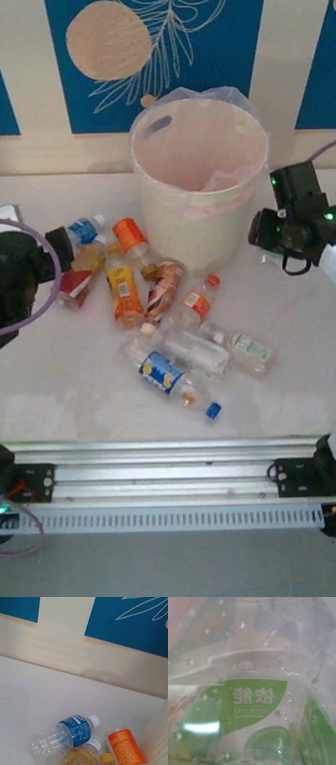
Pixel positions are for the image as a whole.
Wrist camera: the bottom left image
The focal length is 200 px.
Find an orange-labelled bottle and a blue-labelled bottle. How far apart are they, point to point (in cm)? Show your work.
Orange-labelled bottle: at (126, 749), depth ≈ 38.9 cm
Blue-labelled bottle: at (62, 737), depth ≈ 37.8 cm
Gap across the image ≈ 12.9 cm
Depth gap = 38.9 − 37.8 = 1.1 cm
Distance = √(gap across the image² + depth gap²) = √(12.9² + 1.1²) = 12.9 cm
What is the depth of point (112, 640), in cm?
50.6
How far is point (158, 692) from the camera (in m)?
0.597
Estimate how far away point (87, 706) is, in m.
0.525
